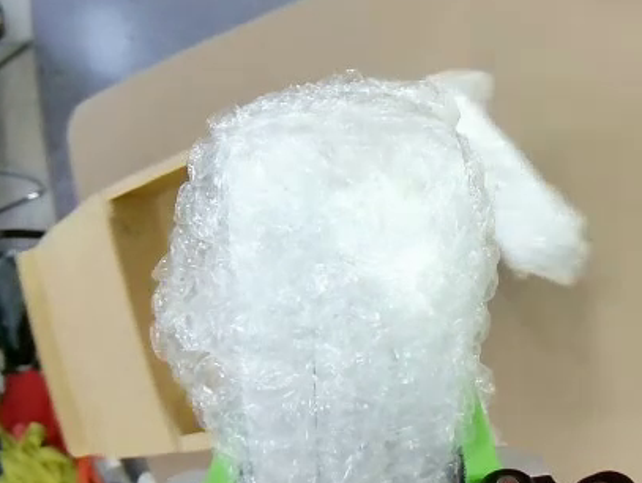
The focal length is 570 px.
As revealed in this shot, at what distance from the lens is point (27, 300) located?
582mm

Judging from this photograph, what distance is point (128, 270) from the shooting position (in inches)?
19.51

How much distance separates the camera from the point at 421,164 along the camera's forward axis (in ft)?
0.334

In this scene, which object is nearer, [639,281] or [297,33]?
[639,281]

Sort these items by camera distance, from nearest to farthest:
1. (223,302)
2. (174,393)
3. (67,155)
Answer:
(223,302) < (174,393) < (67,155)

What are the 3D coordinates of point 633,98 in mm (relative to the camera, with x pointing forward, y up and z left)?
(439, 127, -271)

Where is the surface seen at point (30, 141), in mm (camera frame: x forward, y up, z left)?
(1788, 350, 1002)

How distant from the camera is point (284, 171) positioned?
3.94 inches

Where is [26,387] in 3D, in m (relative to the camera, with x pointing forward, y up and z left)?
(1.507, -0.422, 0.878)

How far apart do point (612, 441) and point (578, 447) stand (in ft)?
0.106

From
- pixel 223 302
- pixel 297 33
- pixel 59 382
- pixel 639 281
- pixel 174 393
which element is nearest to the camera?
pixel 223 302

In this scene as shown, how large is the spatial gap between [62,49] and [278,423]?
199.5cm

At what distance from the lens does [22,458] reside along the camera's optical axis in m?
1.430

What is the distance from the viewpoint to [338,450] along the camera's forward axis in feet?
0.356

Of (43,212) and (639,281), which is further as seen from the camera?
(43,212)

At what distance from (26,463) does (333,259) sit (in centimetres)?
171.0

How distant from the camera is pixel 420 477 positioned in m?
0.113

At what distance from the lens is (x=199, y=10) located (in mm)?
1599

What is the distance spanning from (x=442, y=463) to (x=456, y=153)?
64mm

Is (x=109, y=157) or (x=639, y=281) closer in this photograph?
(x=639, y=281)

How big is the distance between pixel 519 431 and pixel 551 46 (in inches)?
13.51

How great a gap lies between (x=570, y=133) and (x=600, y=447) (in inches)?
10.94

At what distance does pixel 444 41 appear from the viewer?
1.610 feet
